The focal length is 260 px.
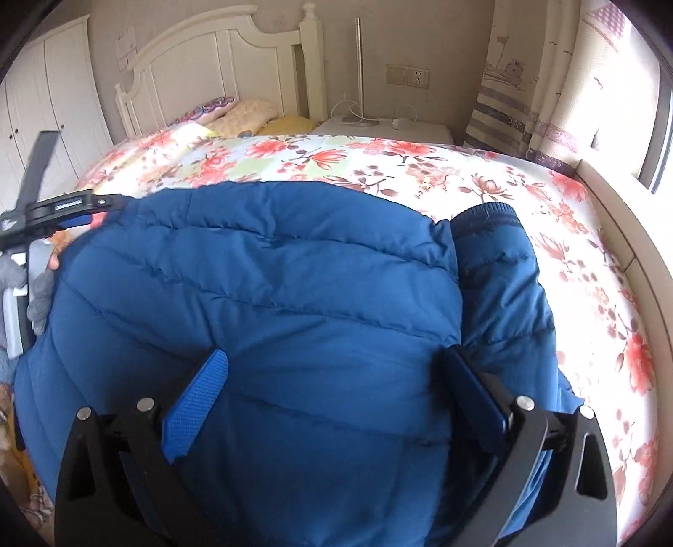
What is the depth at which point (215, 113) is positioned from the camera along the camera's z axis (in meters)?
0.83

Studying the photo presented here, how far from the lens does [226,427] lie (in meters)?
0.09

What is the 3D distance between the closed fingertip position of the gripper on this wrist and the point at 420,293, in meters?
0.05

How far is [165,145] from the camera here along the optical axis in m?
0.42

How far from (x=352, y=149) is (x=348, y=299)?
0.32 meters

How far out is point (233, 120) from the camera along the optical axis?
2.758ft

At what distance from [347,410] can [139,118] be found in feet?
6.79

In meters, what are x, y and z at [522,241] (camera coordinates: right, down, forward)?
(0.118, -0.022, 0.132)

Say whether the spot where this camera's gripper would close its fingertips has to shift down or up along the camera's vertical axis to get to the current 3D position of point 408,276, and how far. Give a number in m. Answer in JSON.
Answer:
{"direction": "up", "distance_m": 0.037}

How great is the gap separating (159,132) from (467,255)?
2.277ft

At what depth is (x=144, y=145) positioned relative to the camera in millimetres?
415

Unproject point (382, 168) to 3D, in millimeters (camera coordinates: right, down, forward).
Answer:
(61, -143, 319)

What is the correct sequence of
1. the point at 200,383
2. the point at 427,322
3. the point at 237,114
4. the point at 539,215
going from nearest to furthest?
the point at 200,383
the point at 427,322
the point at 539,215
the point at 237,114

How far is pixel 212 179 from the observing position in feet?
1.10

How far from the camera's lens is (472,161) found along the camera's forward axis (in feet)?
1.12

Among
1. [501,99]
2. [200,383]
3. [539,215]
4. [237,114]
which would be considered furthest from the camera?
[237,114]

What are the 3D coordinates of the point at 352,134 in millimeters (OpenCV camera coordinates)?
(58, -493, 807)

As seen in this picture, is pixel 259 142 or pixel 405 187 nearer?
pixel 405 187

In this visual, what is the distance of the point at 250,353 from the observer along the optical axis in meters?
0.11

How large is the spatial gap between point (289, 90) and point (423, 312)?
1202mm

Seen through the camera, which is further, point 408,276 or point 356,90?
point 356,90

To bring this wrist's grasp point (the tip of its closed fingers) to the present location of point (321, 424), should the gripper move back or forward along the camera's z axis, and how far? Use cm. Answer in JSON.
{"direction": "back", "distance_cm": 3.3}

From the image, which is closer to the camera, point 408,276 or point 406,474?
point 406,474

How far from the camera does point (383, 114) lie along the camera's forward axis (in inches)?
37.63

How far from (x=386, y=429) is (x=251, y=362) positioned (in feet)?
0.22

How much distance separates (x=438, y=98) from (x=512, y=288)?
1.09 m

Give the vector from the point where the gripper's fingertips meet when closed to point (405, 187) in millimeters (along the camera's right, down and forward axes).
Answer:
(81, -142, 158)
